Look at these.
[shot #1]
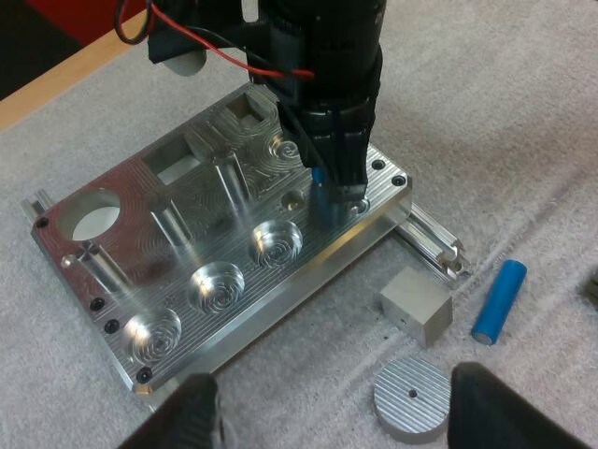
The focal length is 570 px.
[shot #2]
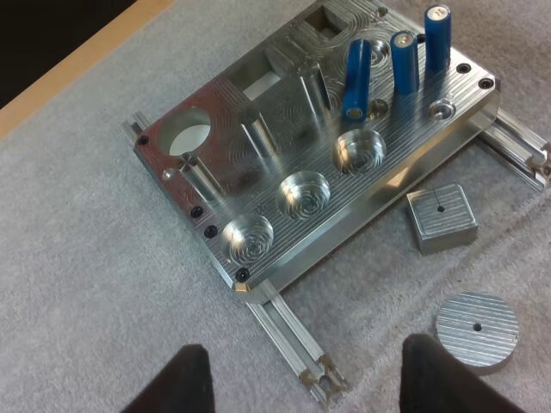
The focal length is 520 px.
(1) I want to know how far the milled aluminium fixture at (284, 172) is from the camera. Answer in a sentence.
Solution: The milled aluminium fixture at (284, 172) has a depth from the camera of 39.5 centimeters.
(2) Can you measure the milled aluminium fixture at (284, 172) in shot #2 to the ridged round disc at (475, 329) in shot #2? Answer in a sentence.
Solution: Measured point to point, the milled aluminium fixture at (284, 172) in shot #2 and the ridged round disc at (475, 329) in shot #2 are 17.1 centimeters apart.
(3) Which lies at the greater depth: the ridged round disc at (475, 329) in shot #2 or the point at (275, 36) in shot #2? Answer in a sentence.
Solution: From the camera's viewpoint, the farther of the ridged round disc at (475, 329) in shot #2 and the point at (275, 36) in shot #2 is the point at (275, 36) in shot #2.
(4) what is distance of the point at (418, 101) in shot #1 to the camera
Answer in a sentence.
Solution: The depth of the point at (418, 101) in shot #1 is 54.2 centimeters.
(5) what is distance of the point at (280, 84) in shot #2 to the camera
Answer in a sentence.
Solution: Seen from the camera, the point at (280, 84) in shot #2 lies at a depth of 43.6 centimeters.
